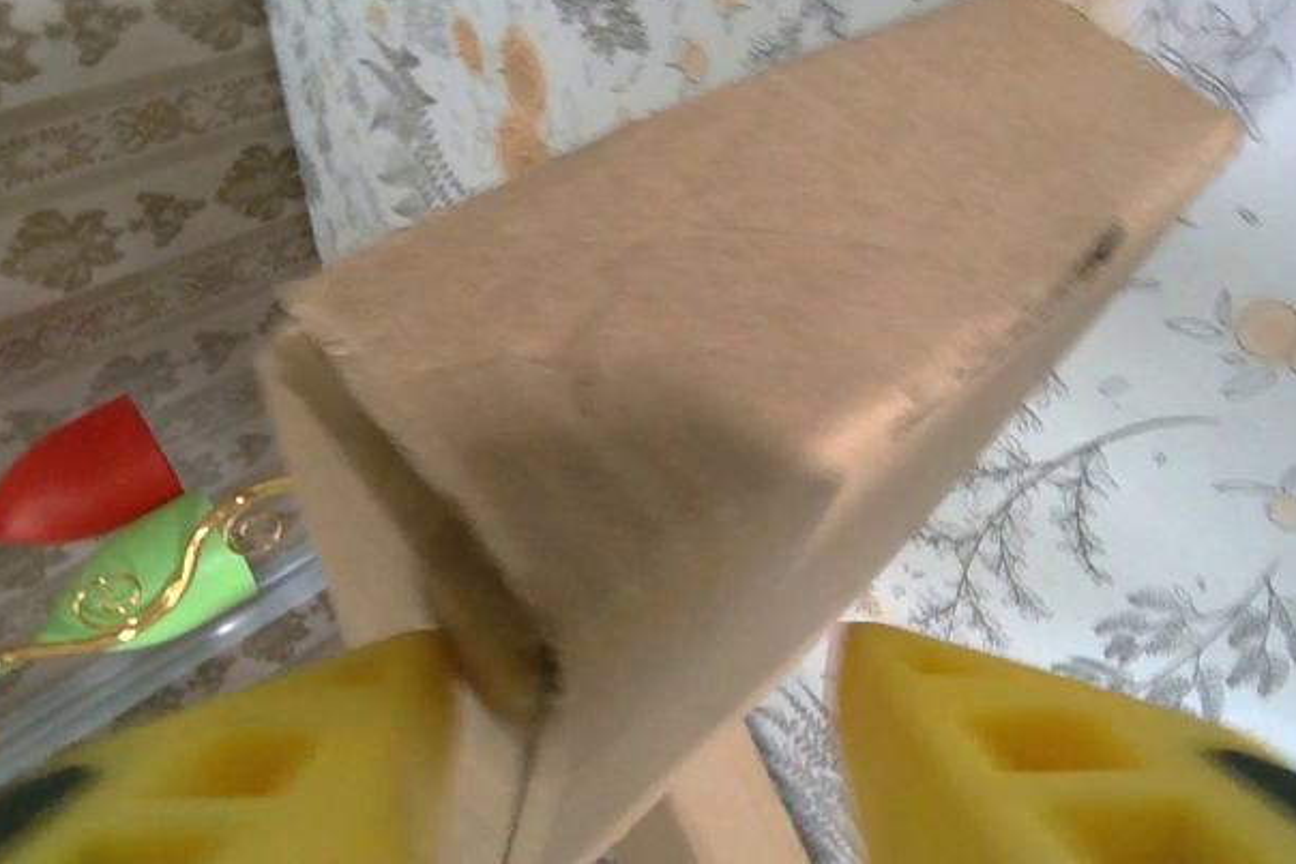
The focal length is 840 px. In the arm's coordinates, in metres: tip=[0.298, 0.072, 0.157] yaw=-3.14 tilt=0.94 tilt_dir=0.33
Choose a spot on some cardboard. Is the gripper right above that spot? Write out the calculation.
Cardboard: pixel (638, 404)
Going straight down, the gripper lands at: (1222, 232)
Error right in the picture ≈ -0.014 m
Error up in the picture ≈ 0.025 m (as if seen from straight overhead; perspective puts the point's pixel below the landing spot)
Picture right, in the arm's axes = (cos(yaw), sin(yaw)) = (cos(-3.14), sin(-3.14)) = (-1.000, -0.002)
Picture up, in the arm's axes = (-sin(yaw), cos(yaw)) = (0.002, -1.000)
Move = error right × picture right + error up × picture up = -0.014 × (-1.000, -0.002) + 0.025 × (0.002, -1.000) = (0.014, -0.025) m
Goal = tip + move = (0.298, 0.072) + (0.014, -0.025) = (0.312, 0.047) m
Length of the move = √(0.014² + (-0.025)²) = 0.029 m
Lined up (within 0.02 m)? 0.029 ≥ 0.02, so no
